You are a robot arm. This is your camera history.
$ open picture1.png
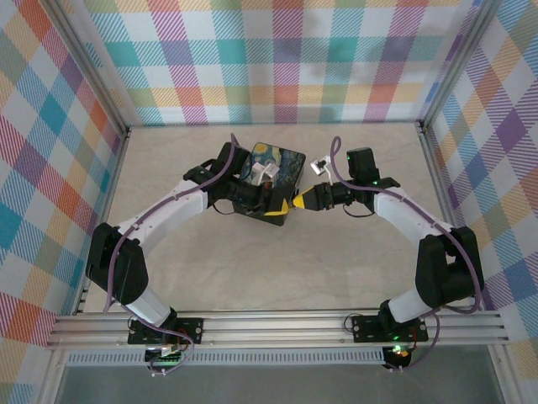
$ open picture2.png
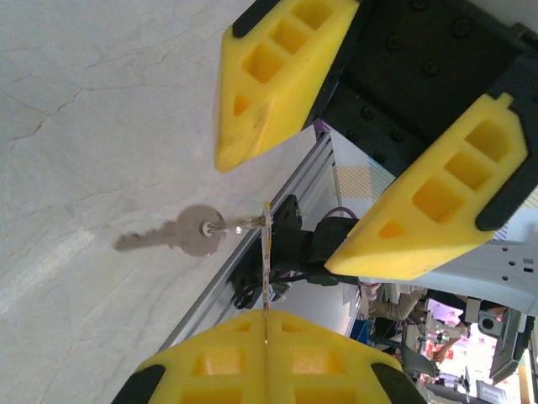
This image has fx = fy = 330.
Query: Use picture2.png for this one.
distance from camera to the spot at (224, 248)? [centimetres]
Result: approx. 42.5 centimeters
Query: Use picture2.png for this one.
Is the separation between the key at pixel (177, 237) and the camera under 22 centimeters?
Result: no
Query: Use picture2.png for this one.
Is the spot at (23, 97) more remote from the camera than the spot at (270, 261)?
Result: no
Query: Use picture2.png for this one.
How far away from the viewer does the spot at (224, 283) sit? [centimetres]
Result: approx. 42.7 centimeters
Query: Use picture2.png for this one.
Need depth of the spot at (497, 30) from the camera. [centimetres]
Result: approx. 9.9 centimeters
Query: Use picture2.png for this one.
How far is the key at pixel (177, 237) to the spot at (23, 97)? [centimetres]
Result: approx. 18.3 centimeters
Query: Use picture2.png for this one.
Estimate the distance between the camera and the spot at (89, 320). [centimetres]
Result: approx. 27.2 centimeters
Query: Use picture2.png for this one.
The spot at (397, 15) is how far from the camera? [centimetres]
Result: approx. 11.2 centimeters
